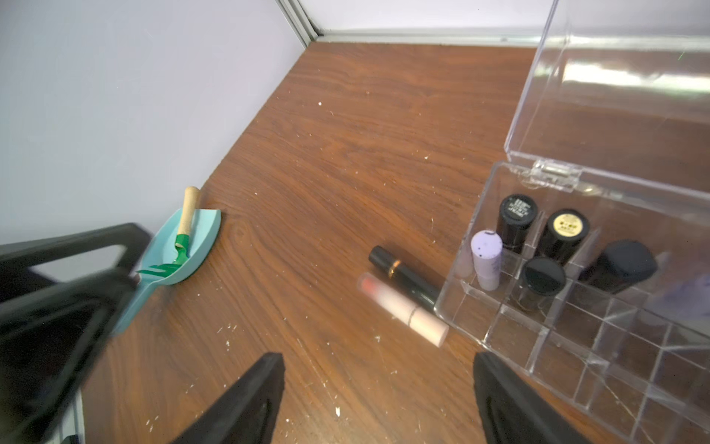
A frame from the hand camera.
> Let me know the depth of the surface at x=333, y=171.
0.372 meters
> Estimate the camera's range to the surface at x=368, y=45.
0.487 meters
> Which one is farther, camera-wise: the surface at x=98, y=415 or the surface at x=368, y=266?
the surface at x=98, y=415
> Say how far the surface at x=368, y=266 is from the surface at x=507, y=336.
0.141 meters
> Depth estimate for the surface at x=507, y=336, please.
0.188 meters
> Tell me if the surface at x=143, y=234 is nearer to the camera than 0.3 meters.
yes
